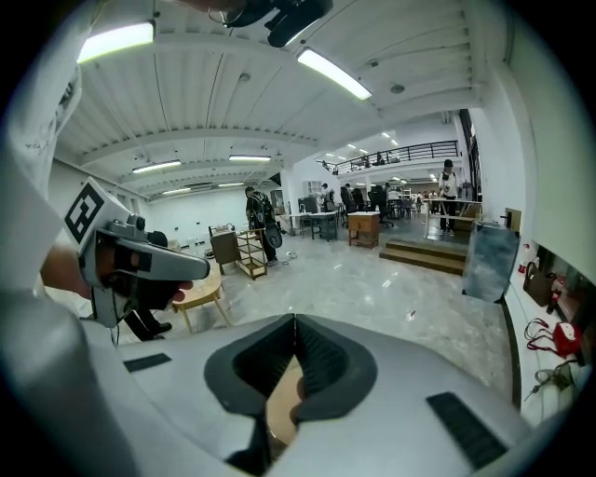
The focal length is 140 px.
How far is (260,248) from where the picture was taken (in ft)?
7.34

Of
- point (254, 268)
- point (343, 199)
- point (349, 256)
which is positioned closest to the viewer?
point (254, 268)

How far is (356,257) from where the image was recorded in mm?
2537

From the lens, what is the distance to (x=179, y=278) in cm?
12.4

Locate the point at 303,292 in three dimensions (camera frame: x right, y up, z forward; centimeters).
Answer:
(6.2, -60.4, 172.0)

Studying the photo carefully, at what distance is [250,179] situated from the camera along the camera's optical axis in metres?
5.27

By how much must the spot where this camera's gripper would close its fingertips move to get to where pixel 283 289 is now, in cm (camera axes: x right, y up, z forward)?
(-18.8, -55.3, 172.7)

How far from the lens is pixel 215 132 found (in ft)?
6.69

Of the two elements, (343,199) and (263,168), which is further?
(263,168)

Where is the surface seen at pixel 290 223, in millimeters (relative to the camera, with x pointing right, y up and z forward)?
(-297, 767, 5125)

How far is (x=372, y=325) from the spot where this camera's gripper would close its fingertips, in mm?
1326

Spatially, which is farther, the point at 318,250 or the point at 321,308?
the point at 318,250

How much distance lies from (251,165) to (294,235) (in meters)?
2.84

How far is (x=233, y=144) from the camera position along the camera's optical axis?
115.25 inches

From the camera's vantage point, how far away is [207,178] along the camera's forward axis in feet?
14.81

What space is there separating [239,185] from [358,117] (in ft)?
15.31

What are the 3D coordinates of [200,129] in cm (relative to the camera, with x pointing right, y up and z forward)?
(-179.7, 210.7, 186.4)

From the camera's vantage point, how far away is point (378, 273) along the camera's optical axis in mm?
1873

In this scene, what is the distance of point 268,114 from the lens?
6.587ft

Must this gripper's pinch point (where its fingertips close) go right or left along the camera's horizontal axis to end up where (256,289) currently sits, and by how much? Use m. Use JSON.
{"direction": "left", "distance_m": 0.575}

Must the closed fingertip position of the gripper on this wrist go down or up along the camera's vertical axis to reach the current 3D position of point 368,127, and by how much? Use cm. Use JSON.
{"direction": "up", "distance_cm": 254.6}

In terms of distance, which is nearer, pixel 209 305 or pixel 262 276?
pixel 209 305

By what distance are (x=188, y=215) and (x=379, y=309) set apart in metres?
6.35

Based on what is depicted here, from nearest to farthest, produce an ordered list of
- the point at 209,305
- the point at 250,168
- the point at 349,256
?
the point at 209,305 → the point at 349,256 → the point at 250,168

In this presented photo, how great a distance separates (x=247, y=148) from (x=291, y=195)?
220.0cm

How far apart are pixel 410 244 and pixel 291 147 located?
12.796 feet

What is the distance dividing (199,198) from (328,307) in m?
5.83
